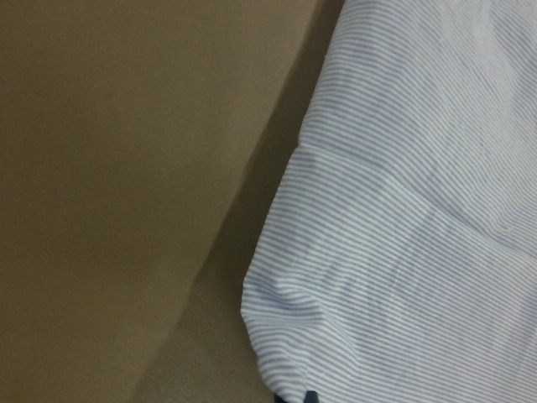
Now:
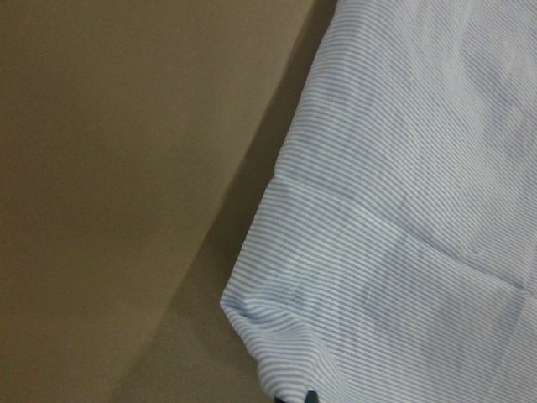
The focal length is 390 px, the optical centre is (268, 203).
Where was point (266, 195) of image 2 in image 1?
[290, 165]
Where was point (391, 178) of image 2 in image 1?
[421, 147]
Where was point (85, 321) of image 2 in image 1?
[98, 304]
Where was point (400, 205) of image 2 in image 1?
[430, 176]
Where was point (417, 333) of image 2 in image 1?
[446, 313]
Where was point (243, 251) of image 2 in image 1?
[267, 225]
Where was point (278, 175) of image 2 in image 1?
[303, 144]
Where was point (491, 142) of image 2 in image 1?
[520, 110]
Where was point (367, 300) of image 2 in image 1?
[396, 280]
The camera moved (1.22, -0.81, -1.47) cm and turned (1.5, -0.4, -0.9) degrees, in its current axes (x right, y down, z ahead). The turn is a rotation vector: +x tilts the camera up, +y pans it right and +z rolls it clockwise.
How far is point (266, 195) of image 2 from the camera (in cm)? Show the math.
Same point in image 1: (290, 165)
Lens distortion: small
Without the rotation = (290, 165) rotated by (-1.5, 0.4, 0.9) degrees = (293, 176)
Disparity in x = 293 − 266 = 27 px
Pixels from centre = 293 − 268 = 25 px
Depth = (focal length × move right − pixels from centre × move ahead) ÷ disparity = (390 × 1.22 − 25 × (-1.47)) ÷ 27 = (475.8 − (-36.75)) ÷ 27 = 512.55 ÷ 27 = 19.0 cm
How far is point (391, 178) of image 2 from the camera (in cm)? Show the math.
Same point in image 1: (421, 147)
Lens distortion: small
Without the rotation = (421, 147) rotated by (-1.5, 0.4, 0.9) degrees = (424, 160)
Disparity in x = 424 − 391 = 33 px
Pixels from centre = 424 − 268 = 156 px
Depth = (focal length × move right − pixels from centre × move ahead) ÷ disparity = (390 × 1.22 − 156 × (-1.47)) ÷ 33 = (475.8 − (-229.32)) ÷ 33 = 705.12 ÷ 33 = 21.4 cm
